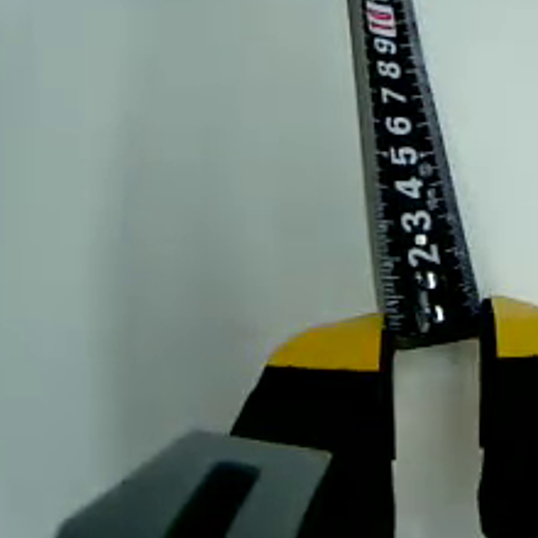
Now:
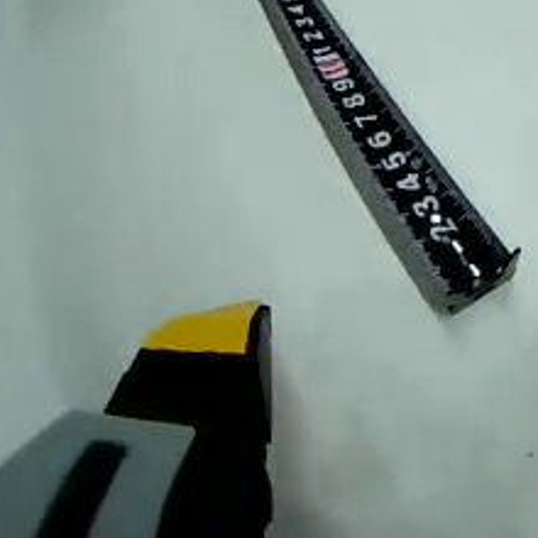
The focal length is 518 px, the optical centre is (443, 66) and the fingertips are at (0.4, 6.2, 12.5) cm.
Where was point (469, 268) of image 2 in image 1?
[429, 311]
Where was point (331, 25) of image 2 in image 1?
out of view
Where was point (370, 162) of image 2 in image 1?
[378, 146]
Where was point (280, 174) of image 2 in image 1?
[289, 135]
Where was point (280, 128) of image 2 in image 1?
[312, 72]
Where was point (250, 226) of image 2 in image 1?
[240, 181]
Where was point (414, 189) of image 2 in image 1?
[411, 197]
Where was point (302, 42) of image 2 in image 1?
out of view
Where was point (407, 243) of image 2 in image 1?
[380, 255]
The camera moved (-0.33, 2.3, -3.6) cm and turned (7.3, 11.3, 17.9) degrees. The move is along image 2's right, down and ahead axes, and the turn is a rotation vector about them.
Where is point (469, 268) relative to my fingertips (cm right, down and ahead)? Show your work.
Match in image 1: (429, 311)
Lens distortion: too large to triangulate
Depth by eye: about 13.9 cm
Right of the camera: about 0.7 cm
Down from the camera: about 5.7 cm
From the fingertips = (right, down, depth) - fingertips = (0.7, 5.7, 13.9) - (0.4, 6.2, 12.5) = (0.3, -0.5, 1.4) cm
Between the fingers? maybe
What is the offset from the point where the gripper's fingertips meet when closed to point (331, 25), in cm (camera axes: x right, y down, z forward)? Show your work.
Match in image 1: out of view, so can't triangulate
Depth by eye: about 21.0 cm
Right of the camera = (x - centre x) * depth / focal length = (331 - 443) * 21.0 / 518 = -4.5 cm
Down from the camera = (y - centre y) * depth / focal length = (25 - 66) * 21.0 / 518 = -1.7 cm
From the fingertips = (right, down, depth) - fingertips = (-4.5, -1.7, 21.0) - (0.4, 6.2, 12.5) = (-4.9, -7.9, 8.5) cm
Between the fingers? no
